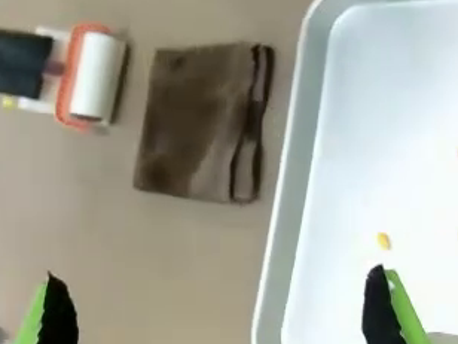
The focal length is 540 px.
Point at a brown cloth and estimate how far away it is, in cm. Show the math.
Location: (201, 142)
Edges: (195, 199), (212, 46)
Size in the image = sqrt((212 - 195)^2 + (199 - 46)^2) = 154 px
True size: about 16.0 cm
Distance = focal length * true size / size in the image = 540 * 16.0 / 154 = 56.1 cm
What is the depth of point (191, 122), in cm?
56.7
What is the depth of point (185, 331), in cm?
52.8
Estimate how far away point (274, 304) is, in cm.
44.5
